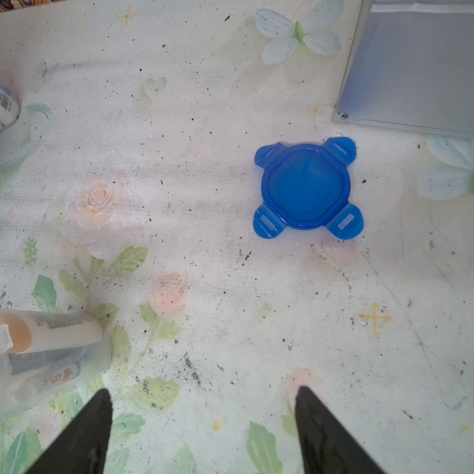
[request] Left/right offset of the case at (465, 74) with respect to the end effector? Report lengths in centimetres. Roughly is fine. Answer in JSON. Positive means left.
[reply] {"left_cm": -20}
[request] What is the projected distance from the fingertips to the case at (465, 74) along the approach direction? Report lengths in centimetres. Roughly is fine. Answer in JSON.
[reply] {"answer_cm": 17}
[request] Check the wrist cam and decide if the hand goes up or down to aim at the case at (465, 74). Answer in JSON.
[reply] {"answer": "up"}
